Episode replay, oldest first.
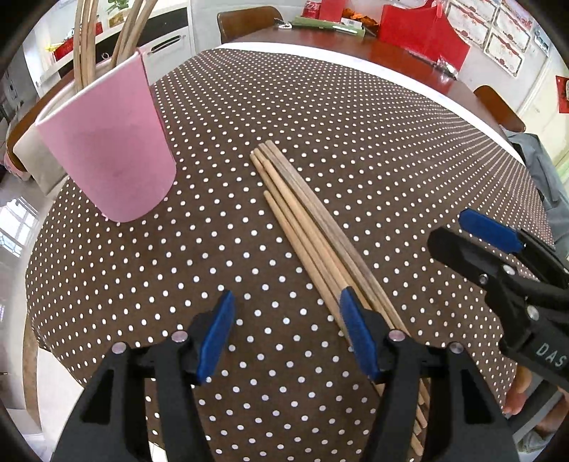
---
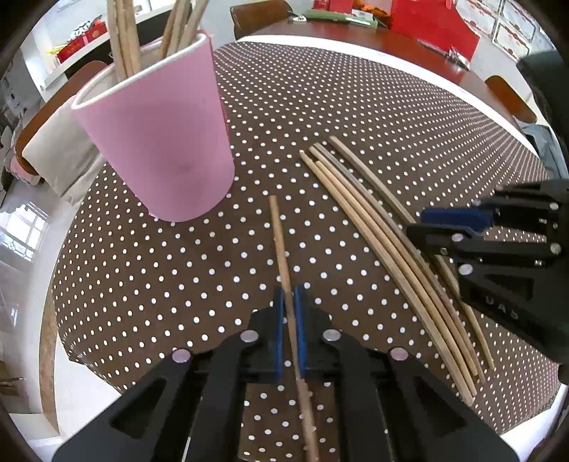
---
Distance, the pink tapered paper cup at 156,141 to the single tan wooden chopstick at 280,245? It comes to 3.7 inches.
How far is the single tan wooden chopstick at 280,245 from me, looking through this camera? Maybe 5.5 inches.
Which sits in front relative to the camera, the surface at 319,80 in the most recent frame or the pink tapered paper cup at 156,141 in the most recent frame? Should be the pink tapered paper cup at 156,141 in the most recent frame.
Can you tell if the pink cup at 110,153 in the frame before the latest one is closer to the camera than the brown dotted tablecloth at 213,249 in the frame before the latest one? yes
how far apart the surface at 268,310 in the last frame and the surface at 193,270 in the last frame Approximately 2.7 inches.
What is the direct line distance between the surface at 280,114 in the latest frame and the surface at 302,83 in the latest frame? Roughly 3.2 inches in a straight line.
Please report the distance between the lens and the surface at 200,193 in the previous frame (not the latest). I'd say 6.2 inches.
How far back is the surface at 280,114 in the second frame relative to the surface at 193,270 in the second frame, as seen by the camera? It's 2.4 inches farther away.
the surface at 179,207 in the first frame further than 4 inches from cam yes
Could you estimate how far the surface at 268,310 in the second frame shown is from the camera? Somewhere near 3.7 inches.
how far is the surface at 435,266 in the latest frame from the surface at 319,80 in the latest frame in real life 10.1 inches or so.
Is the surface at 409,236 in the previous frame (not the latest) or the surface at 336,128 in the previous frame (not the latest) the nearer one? The surface at 409,236 in the previous frame (not the latest) is closer.
